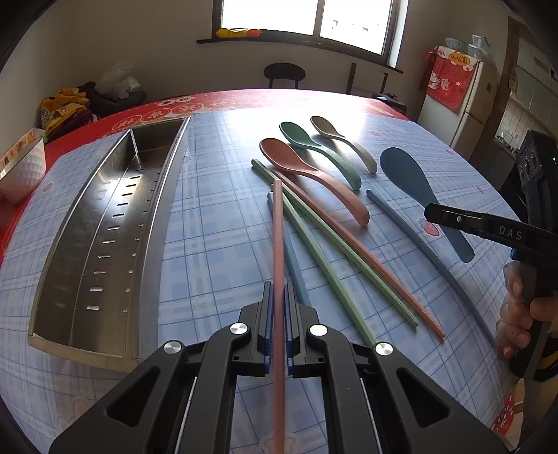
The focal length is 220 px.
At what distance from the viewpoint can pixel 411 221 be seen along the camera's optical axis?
199mm

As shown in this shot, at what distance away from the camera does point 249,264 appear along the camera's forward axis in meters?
0.151

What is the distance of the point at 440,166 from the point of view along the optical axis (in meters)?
0.323

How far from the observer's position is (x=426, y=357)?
0.107 m

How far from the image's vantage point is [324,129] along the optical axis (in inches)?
12.03

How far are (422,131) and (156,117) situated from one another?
0.697 metres

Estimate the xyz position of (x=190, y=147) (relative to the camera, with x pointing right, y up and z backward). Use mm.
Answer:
(-118, 116, -259)

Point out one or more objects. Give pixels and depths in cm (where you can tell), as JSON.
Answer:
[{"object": "pink spoon", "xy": [307, 174], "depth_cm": 20.6}, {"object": "green spoon", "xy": [314, 146], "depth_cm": 24.7}, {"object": "long steel utensil tray", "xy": [104, 237], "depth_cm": 15.0}, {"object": "fridge", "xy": [467, 104]}, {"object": "chair", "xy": [284, 75], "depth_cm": 101.7}, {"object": "white bowl", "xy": [21, 167]}]

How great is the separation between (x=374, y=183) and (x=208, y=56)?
121.4 cm

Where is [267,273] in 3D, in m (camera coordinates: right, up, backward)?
(-0.007, -0.029, -0.148)

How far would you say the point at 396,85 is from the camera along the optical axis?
4.222 ft

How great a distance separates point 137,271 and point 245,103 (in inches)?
17.43

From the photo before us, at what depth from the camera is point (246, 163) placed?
0.780 feet

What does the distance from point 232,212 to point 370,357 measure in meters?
0.154

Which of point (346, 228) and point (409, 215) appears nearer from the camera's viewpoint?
point (346, 228)

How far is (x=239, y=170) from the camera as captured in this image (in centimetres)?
22.7

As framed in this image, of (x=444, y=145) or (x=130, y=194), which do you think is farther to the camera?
(x=444, y=145)

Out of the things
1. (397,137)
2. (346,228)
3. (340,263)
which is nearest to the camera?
(340,263)
